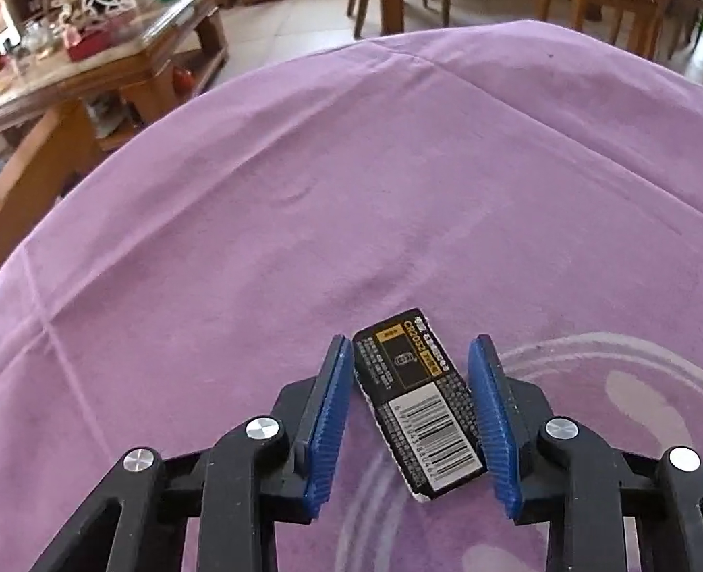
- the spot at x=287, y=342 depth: 138 mm
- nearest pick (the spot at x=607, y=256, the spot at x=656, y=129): The spot at x=607, y=256
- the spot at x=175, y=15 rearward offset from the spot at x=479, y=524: 1189 mm
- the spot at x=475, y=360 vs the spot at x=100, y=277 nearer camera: The spot at x=475, y=360
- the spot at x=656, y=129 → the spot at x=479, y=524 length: 222 mm
